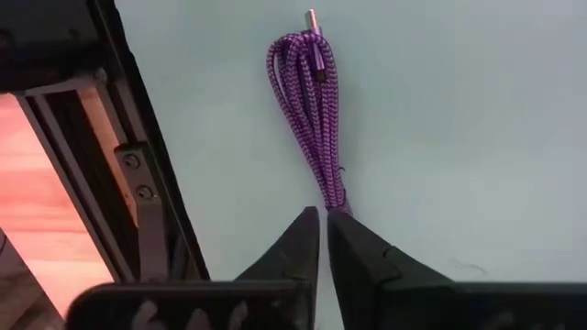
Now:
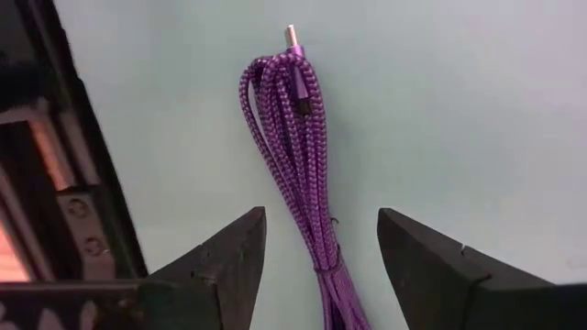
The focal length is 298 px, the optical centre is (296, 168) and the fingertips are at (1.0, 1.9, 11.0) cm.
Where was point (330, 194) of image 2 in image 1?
[337, 145]
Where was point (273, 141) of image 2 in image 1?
[295, 104]
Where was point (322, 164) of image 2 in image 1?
[334, 122]
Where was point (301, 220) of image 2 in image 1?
[316, 167]
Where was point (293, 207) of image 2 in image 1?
[309, 157]
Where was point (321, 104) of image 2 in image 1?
[335, 74]
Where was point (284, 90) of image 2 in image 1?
[306, 63]
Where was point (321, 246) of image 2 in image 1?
[332, 188]
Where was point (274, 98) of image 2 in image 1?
[296, 69]
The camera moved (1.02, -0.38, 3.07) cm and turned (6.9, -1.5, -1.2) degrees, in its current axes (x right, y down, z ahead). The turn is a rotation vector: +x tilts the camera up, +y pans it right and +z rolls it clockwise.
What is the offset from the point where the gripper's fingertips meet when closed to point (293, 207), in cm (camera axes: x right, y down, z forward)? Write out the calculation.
Match in image 1: (309, 157)
Lens distortion: small
Corrected for the turn = (309, 157) rotated by (-6.9, 1.5, 1.2) degrees = (317, 193)
Parallax in x = 317 - 293 = 24 px
Pixels from centre = 317 - 296 = 21 px
Depth = (focal length * move right - pixels from centre * move ahead) / parallax = (298 * 1.02 - 21 * 3.07) / 24 = (303.96 - 64.47) / 24 = 239.49 / 24 = 10.0 cm
Right of the camera = (x - centre x) * depth / focal length = (293 - 296) * 10.0 / 298 = -0.1 cm
Down from the camera = (y - centre y) * depth / focal length = (207 - 168) * 10.0 / 298 = 1.3 cm
From the fingertips = (right, down, depth) - fingertips = (-0.1, 1.3, 10.0) - (1.0, 1.9, 11.0) = (-1.1, -0.6, -1.0) cm
If I closed now, would that point be between the fingertips? yes
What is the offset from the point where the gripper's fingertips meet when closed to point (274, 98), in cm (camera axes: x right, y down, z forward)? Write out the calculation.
Match in image 1: (296, 69)
Lens distortion: small
Corrected for the turn = (296, 69) rotated by (-6.9, 1.5, 1.2) degrees = (305, 108)
Parallax in x = 305 - 274 = 31 px
Pixels from centre = 305 - 296 = 9 px
Depth = (focal length * move right - pixels from centre * move ahead) / parallax = (298 * 1.02 - 9 * 3.07) / 31 = (303.96 - 27.63) / 31 = 276.33 / 31 = 8.9 cm
Right of the camera = (x - centre x) * depth / focal length = (274 - 296) * 8.9 / 298 = -0.7 cm
Down from the camera = (y - centre y) * depth / focal length = (98 - 168) * 8.9 / 298 = -2.1 cm
From the fingertips = (right, down, depth) - fingertips = (-0.7, -2.1, 8.9) - (1.0, 1.9, 11.0) = (-1.7, -4.0, -2.1) cm
If I closed now, would that point be between the fingertips? no
